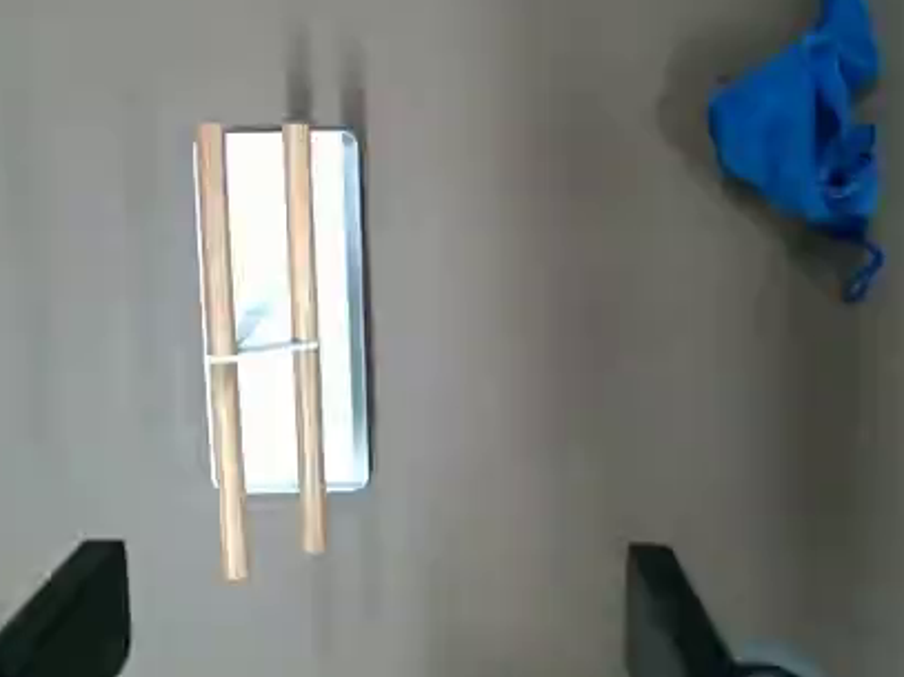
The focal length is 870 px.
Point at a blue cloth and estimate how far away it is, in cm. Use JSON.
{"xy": [787, 134], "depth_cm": 51.7}
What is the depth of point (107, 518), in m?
0.588
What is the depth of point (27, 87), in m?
0.552
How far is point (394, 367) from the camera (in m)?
0.580
